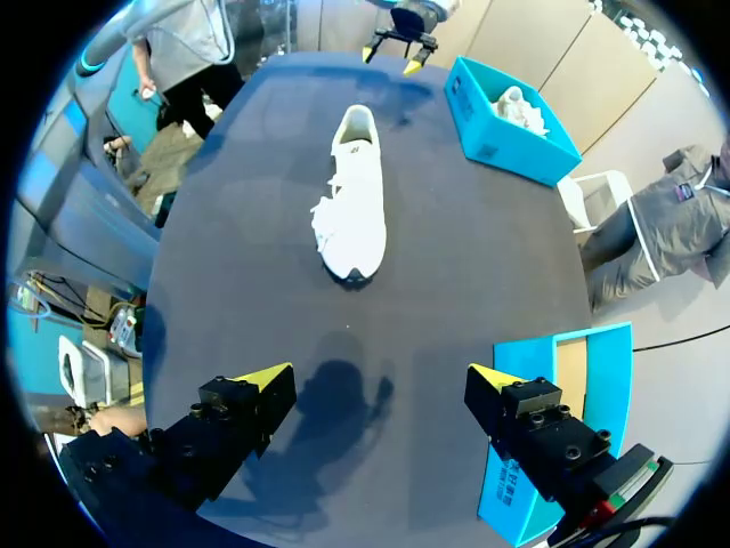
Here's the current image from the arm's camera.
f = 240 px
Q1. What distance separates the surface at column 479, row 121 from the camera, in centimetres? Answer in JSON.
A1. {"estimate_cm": 40.2}

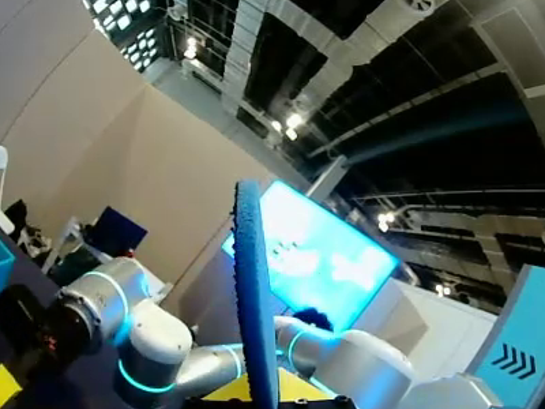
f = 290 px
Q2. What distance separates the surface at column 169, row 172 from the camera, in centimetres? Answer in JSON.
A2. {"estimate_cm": 228.6}

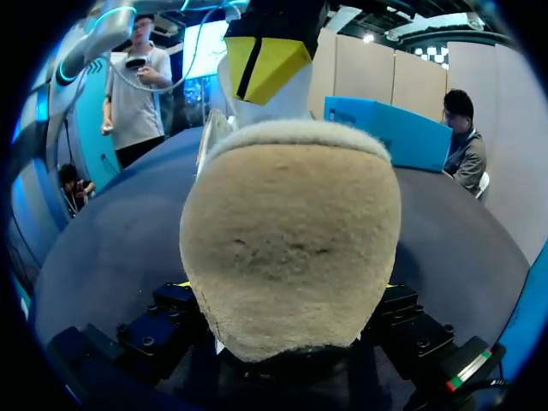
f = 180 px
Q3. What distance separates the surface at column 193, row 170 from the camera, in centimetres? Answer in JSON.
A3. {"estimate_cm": 31.2}

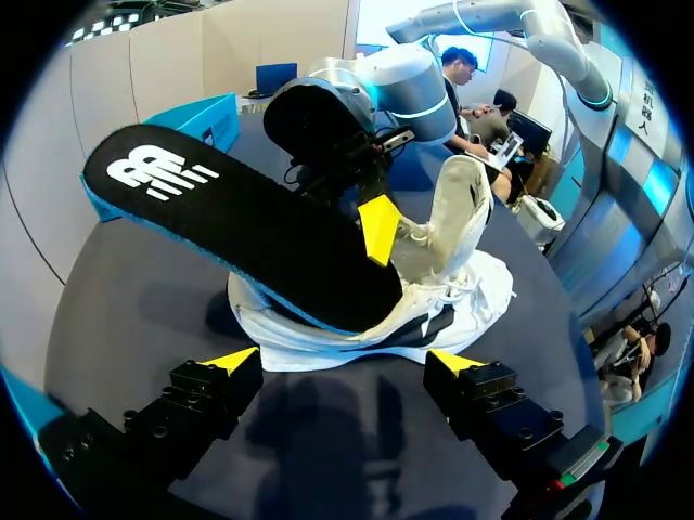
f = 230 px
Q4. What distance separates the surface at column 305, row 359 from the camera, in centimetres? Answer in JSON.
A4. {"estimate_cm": 18.2}

